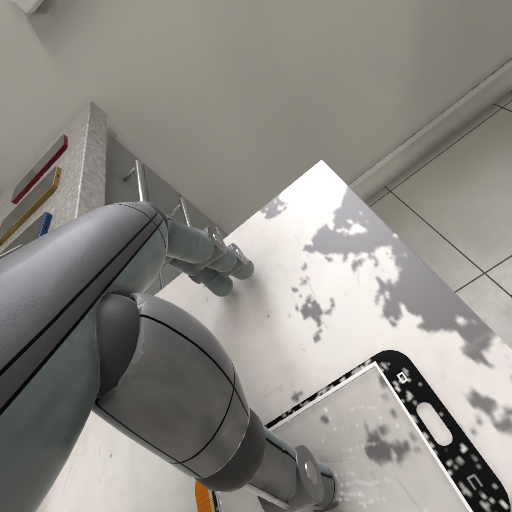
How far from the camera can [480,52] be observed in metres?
0.96

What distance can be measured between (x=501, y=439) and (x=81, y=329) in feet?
0.51

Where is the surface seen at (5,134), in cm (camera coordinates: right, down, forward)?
(-54.9, -26.6, 73.5)

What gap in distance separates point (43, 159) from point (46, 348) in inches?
27.60

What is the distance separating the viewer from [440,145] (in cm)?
111.6

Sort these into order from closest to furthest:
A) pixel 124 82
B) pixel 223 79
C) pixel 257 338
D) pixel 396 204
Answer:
pixel 257 338 → pixel 124 82 → pixel 223 79 → pixel 396 204

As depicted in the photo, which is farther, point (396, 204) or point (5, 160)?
point (396, 204)

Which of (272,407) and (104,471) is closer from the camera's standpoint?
(272,407)

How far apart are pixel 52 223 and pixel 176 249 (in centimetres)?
35.3

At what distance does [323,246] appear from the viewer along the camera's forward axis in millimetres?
226

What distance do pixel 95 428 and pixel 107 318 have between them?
0.24 m

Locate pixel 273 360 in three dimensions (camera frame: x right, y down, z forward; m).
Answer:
(0.011, 0.064, 0.206)

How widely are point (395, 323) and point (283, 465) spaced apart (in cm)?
9.2

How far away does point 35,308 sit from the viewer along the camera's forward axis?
0.07 meters

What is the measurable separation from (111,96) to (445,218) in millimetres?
942

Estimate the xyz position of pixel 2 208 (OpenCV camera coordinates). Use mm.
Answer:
(-506, -95, 670)

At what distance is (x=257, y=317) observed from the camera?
0.23 m

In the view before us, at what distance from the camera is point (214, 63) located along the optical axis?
77.0 centimetres

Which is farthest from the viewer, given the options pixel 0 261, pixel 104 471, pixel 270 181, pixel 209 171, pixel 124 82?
pixel 270 181

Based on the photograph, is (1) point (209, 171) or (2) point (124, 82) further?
(1) point (209, 171)

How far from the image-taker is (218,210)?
1038 mm

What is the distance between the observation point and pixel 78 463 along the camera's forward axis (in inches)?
10.24

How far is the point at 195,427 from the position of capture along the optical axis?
8.9 centimetres
